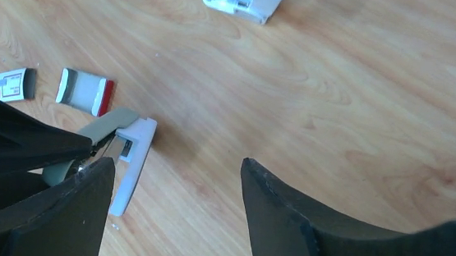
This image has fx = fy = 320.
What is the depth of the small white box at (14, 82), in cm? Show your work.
Actual size ~ 3.8 cm
Edge pixels: (14, 70), (14, 100)
Apparent size = 100 - 70 = 30 px
Depth = focal length * actual size / apparent size = 320 * 3.8 / 30 = 40.5 cm
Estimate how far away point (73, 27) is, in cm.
35.9
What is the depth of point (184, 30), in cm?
27.7
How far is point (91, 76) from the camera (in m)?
0.330
